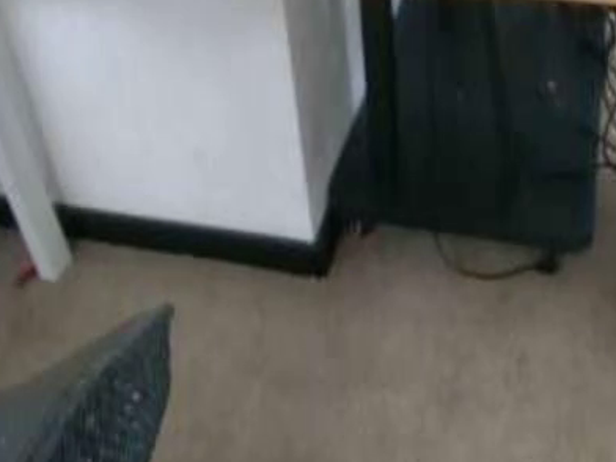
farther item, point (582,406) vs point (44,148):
point (44,148)
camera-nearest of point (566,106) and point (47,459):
point (47,459)
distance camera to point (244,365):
105.8 centimetres
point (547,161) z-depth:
113.1 centimetres
